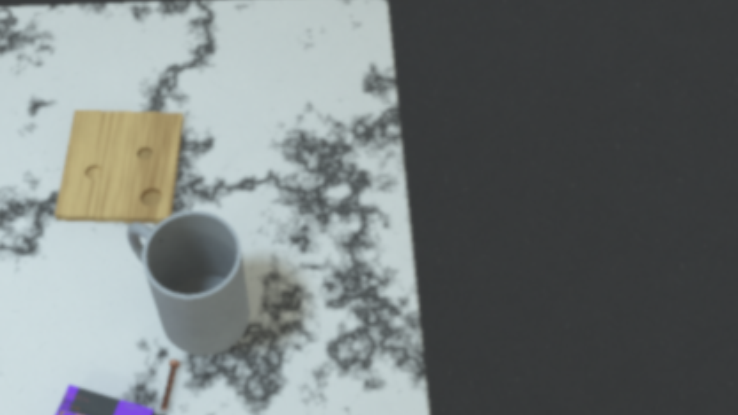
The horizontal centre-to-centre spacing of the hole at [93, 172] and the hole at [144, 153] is 5 centimetres.
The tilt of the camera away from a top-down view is 30 deg.
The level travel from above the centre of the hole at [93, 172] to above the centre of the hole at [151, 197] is 6 centimetres.
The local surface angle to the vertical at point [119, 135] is 90 deg.
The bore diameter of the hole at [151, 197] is 2 centimetres.
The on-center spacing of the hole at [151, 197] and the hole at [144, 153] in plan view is 5 centimetres.
